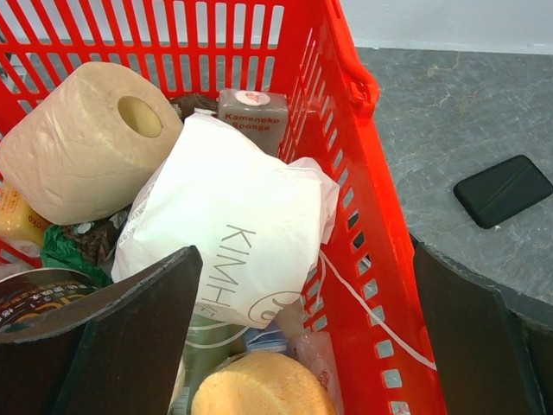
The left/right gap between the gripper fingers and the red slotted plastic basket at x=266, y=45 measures 38 millimetres to the left.
